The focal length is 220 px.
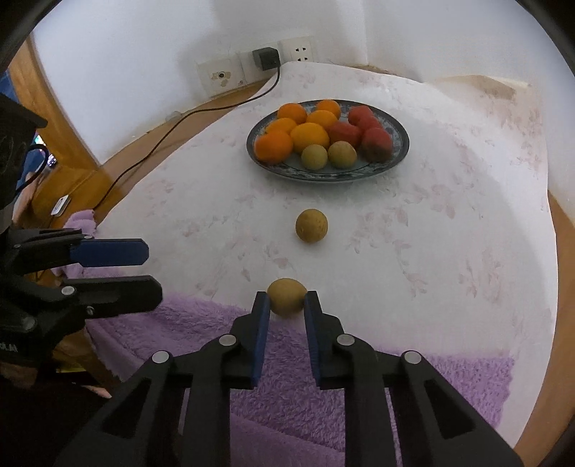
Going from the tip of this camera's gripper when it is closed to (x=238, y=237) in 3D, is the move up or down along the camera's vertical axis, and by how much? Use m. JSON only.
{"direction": "up", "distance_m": 0.040}

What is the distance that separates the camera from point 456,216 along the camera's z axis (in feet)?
0.497

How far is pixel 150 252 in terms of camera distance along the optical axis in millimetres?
187

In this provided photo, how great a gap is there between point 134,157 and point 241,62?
0.984 feet

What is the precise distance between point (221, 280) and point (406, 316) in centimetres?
13.2

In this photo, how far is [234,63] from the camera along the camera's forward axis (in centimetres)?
34.9

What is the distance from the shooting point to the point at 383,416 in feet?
0.133

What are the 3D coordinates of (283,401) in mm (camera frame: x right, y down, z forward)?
(-3, 90, 101)

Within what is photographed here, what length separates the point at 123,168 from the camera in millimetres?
322

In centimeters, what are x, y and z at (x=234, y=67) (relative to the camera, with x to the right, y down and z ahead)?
(-11.7, -37.7, 35.6)

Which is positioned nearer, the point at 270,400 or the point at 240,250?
the point at 270,400

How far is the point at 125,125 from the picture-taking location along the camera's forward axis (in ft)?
1.163

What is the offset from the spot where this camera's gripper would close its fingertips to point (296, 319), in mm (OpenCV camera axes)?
(4, 11, 2)

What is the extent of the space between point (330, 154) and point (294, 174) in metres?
0.037

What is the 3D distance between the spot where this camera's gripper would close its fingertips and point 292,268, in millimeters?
31

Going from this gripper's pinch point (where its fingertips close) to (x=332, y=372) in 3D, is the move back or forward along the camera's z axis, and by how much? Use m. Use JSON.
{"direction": "back", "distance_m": 0.066}

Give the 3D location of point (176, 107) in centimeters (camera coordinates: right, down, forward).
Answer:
(-25.3, -30.5, 38.4)

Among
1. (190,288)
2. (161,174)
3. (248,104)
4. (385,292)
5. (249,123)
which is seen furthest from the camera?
(248,104)

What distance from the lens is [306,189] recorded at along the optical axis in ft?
0.634

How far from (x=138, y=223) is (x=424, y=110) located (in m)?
0.438

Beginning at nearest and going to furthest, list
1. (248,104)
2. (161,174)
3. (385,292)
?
1. (385,292)
2. (161,174)
3. (248,104)

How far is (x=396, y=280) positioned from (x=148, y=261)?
0.213m

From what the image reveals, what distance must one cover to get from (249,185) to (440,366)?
0.216 meters

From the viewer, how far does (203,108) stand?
387 mm

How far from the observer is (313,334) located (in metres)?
0.084

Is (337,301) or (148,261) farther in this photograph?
(148,261)
